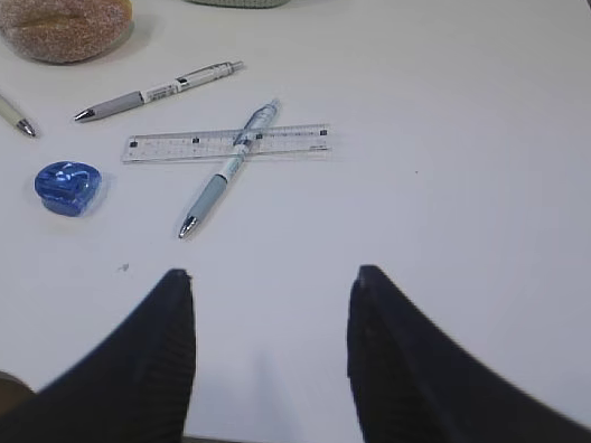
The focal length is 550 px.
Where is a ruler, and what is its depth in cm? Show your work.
Pixel: (292, 139)
Edges: (125, 149), (328, 137)
Span in the image = sqrt((328 - 125)^2 + (149 - 137)^2) = 203 px
Actual span: about 15.9 cm
Distance = focal length * actual span / span in the image = 550 * 15.9 / 203 = 43.1 cm
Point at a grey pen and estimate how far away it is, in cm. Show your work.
Pixel: (213, 72)
Edges: (75, 119), (242, 63)
Span in the image = sqrt((242 - 75)^2 + (119 - 63)^2) = 176 px
Actual span: about 14.8 cm
Distance = focal length * actual span / span in the image = 550 * 14.8 / 176 = 46.2 cm
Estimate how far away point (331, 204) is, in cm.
39.9
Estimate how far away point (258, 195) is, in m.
0.402
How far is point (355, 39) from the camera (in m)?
0.518
